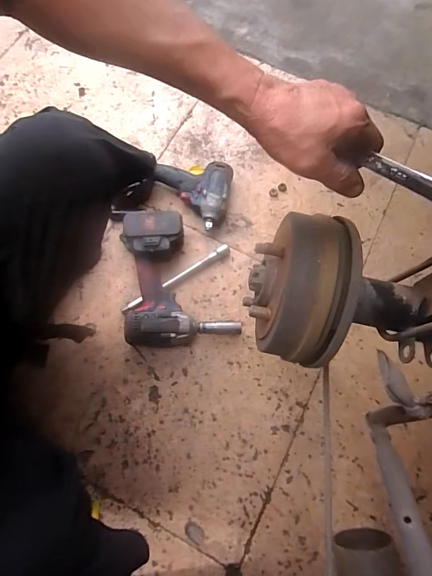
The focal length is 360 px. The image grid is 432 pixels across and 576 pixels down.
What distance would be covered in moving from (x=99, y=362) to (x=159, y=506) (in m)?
0.257

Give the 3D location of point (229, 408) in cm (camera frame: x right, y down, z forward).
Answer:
(2.4, 21.1, 64.8)

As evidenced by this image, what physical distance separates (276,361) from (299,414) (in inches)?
3.82

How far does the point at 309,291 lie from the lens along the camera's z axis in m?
0.343

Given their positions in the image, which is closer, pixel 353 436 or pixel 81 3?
pixel 81 3

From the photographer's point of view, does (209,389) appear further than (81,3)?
Yes

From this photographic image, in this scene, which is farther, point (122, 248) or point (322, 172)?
point (122, 248)

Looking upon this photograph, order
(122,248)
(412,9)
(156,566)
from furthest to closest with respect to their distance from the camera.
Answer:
1. (412,9)
2. (122,248)
3. (156,566)

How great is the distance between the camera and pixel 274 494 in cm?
61.2

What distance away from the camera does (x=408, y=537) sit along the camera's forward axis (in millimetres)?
384

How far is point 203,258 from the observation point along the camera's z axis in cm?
73.2

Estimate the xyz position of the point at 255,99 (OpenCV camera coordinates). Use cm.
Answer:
(3.0, -14.3, 27.3)

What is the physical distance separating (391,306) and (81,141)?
1.211 feet

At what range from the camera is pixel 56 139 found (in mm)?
348

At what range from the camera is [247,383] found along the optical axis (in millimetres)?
662

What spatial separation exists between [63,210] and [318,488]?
1.904 ft

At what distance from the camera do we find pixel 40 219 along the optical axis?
37.3 cm

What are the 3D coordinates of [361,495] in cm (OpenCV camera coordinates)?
(24.0, 34.1, 62.0)

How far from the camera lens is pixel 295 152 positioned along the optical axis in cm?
27.9

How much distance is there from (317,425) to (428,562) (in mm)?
285

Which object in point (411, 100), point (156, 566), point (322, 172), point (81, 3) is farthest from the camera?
point (411, 100)

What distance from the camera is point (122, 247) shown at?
2.385 feet

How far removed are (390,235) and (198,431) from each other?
55.6cm
